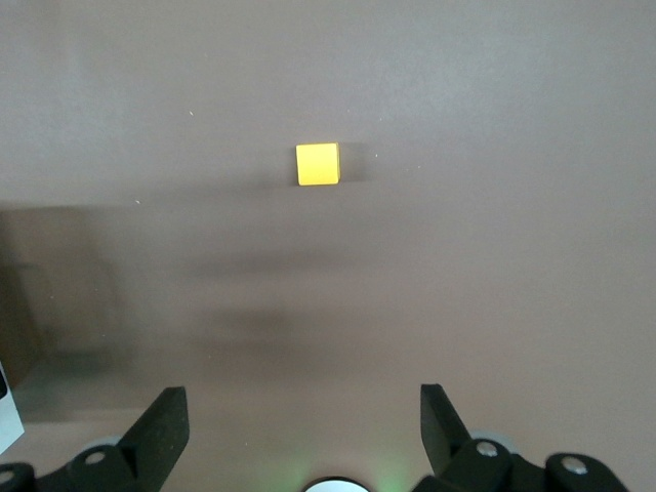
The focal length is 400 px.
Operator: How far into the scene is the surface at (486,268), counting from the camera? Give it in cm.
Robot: The camera is 56.4 centimetres from the surface at (486,268).
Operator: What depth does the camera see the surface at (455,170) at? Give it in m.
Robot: That's 0.528 metres.
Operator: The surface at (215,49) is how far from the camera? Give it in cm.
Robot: Its depth is about 51.0 centimetres.
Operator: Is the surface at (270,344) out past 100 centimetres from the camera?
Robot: No
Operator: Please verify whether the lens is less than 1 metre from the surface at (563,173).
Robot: Yes
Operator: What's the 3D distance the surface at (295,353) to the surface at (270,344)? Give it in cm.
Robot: Best guess: 4.3 centimetres.
